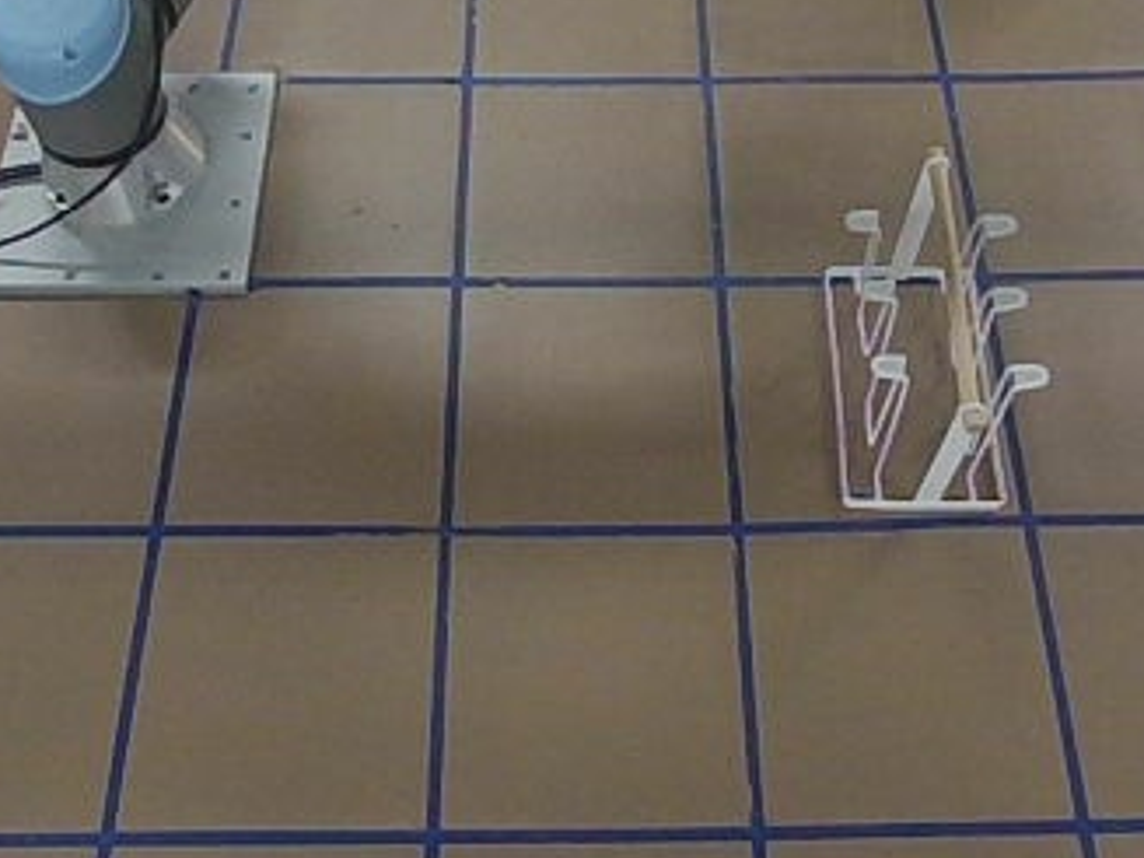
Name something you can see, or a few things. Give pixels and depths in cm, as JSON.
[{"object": "white wire cup rack", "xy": [921, 397], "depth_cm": 111.6}]
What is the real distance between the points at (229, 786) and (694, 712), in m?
0.35
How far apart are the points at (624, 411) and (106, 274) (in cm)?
48.9
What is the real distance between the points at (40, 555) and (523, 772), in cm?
43.3
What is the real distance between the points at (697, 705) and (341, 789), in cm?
27.6
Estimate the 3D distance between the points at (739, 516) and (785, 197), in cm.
32.8
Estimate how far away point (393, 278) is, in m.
1.19
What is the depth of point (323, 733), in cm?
98.3
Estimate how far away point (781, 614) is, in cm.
102.6
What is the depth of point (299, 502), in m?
1.08
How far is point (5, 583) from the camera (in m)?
1.04
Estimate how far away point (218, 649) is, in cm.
101.3
